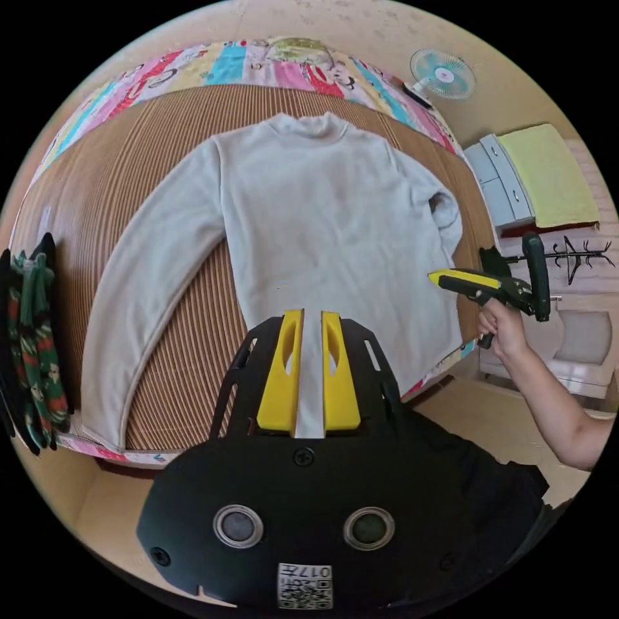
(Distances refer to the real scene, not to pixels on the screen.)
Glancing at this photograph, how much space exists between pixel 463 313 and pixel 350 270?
1.488ft

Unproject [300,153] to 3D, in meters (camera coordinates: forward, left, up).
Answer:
(0.284, 0.024, 0.334)

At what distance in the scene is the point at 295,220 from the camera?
28.6 centimetres

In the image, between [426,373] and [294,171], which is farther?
[426,373]

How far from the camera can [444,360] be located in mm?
437

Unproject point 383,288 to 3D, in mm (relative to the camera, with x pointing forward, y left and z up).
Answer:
(345, -143, 55)

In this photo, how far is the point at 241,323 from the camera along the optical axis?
264mm

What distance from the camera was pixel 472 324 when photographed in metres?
0.500

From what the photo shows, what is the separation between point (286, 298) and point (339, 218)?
0.184 metres

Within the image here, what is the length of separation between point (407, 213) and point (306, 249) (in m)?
0.296

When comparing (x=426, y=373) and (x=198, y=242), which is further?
(x=426, y=373)

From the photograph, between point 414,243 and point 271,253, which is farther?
point 414,243

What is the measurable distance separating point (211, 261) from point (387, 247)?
33.4 centimetres

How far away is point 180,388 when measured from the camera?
229mm

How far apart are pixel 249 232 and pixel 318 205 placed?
0.137 m

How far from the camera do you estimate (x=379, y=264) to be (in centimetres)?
34.2

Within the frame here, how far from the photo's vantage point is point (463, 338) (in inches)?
18.95

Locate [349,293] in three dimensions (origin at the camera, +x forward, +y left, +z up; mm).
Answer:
(320, -68, 40)

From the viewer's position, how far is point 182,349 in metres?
0.232

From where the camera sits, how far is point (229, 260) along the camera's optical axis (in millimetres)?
255

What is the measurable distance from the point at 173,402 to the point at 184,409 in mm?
23
